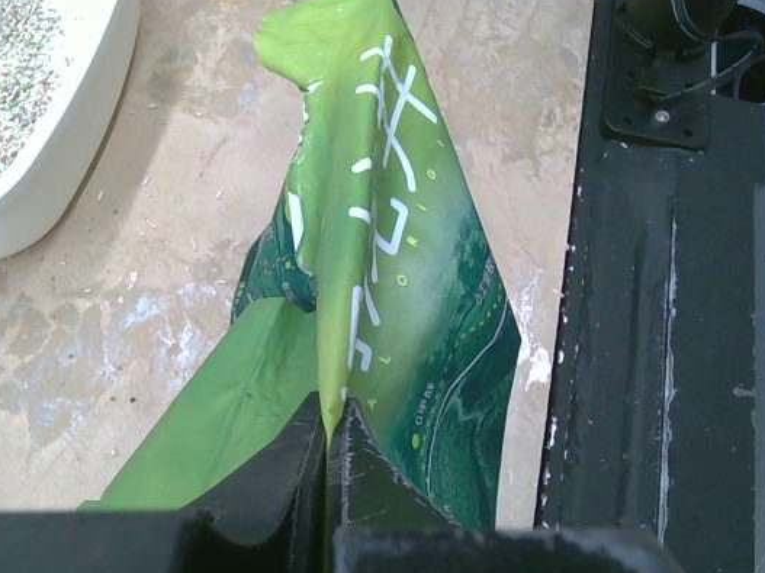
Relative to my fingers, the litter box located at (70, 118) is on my left.
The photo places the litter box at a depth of 288 mm.
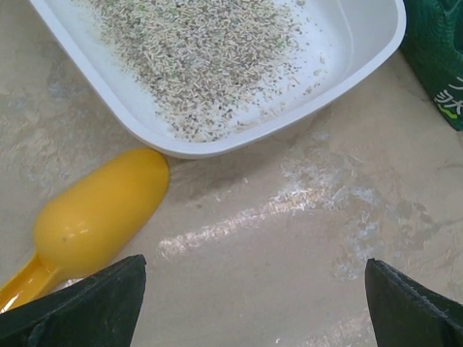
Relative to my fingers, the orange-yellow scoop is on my left.
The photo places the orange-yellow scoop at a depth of 257 mm.
